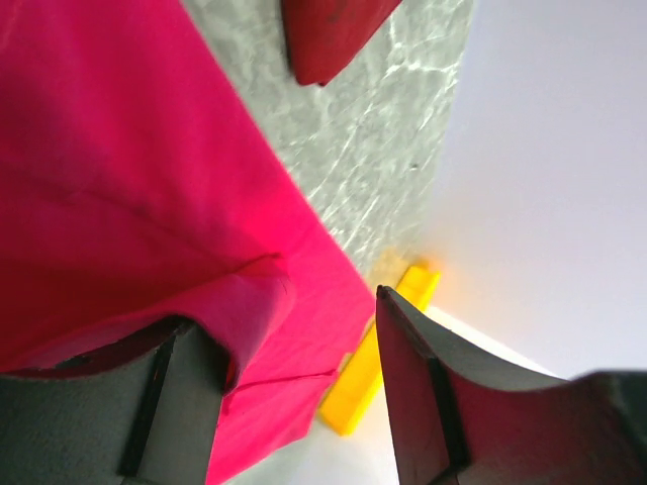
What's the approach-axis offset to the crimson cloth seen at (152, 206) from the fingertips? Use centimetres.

Around 1.5 centimetres

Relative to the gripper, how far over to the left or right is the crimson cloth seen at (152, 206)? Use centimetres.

Left: 5.3 centimetres

